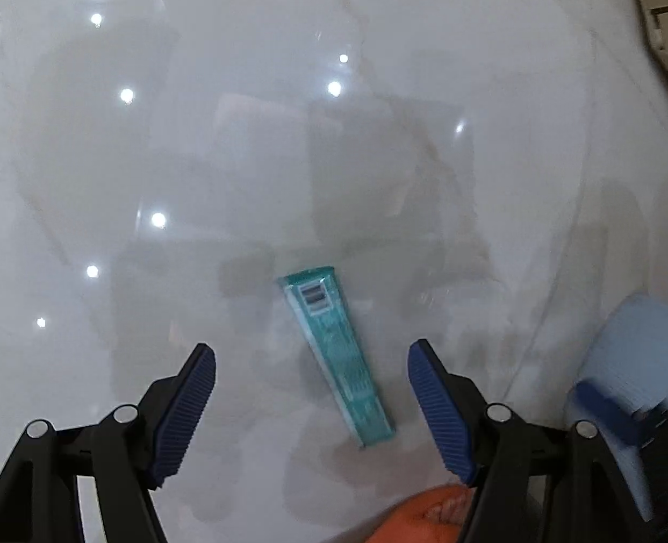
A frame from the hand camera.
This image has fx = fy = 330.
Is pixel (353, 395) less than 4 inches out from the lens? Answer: No.
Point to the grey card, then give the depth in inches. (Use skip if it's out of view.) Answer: skip
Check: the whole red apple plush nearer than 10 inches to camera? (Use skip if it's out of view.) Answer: skip
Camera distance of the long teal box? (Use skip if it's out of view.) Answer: 8 inches.
